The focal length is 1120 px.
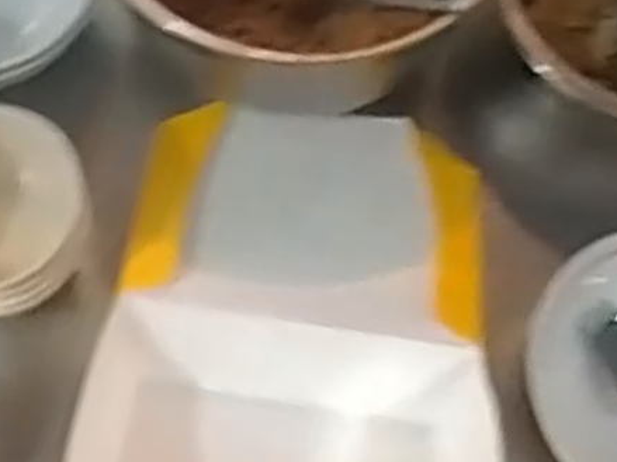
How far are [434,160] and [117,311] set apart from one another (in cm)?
20.6

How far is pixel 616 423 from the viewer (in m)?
0.582

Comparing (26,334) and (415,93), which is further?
(415,93)

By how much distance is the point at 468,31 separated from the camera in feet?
2.246

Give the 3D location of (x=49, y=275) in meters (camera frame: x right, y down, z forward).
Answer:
(-0.122, 0.021, 0.522)

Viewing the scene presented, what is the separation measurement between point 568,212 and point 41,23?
14.18 inches

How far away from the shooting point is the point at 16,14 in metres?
0.621

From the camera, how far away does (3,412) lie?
0.566 metres

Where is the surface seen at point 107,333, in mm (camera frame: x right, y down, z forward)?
(-95, 48, 527)

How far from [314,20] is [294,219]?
0.113 m

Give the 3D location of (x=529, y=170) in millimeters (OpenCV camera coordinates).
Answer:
(142, -40, 739)

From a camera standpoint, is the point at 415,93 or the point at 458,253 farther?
the point at 415,93

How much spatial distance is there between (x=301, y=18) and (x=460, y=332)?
192 mm

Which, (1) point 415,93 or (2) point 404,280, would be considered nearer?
(2) point 404,280

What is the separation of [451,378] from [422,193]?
0.106 m

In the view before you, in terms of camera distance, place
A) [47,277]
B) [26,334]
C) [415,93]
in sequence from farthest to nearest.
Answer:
[415,93] > [26,334] > [47,277]

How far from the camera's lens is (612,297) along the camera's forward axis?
611mm

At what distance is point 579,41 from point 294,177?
0.190 metres

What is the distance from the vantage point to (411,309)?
0.555 metres

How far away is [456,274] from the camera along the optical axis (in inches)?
22.51

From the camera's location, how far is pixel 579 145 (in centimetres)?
73.2

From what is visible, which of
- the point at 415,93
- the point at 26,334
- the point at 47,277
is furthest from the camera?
the point at 415,93

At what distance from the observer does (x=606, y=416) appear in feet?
1.913
